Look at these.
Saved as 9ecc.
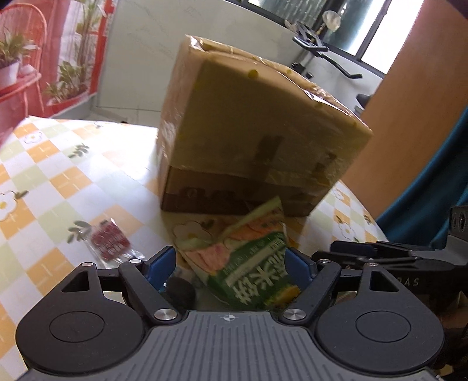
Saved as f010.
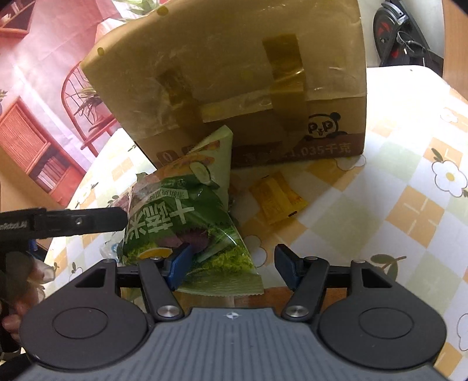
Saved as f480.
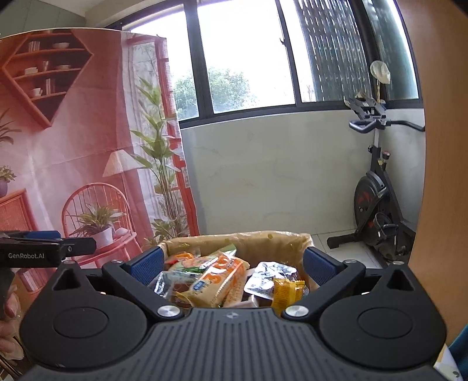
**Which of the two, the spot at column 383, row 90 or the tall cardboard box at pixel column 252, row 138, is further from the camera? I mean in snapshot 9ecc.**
spot at column 383, row 90

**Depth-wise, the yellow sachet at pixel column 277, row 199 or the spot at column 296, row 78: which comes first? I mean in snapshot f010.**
spot at column 296, row 78

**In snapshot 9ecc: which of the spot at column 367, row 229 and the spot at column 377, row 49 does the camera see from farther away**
spot at column 377, row 49

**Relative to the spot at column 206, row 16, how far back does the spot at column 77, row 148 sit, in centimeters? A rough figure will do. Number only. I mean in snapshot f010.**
71

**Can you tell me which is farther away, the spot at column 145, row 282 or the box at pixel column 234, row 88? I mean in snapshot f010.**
box at pixel column 234, row 88

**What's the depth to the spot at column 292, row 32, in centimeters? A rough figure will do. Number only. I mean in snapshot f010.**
14

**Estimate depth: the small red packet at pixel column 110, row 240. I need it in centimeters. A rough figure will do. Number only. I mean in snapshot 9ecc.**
24

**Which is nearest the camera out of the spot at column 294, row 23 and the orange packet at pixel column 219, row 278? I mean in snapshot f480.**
orange packet at pixel column 219, row 278

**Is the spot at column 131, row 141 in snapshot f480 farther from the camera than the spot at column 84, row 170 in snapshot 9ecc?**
Yes

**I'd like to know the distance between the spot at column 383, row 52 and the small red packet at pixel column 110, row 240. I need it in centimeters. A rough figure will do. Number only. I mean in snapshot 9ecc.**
185

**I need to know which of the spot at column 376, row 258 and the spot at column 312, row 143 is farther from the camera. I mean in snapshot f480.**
spot at column 312, row 143

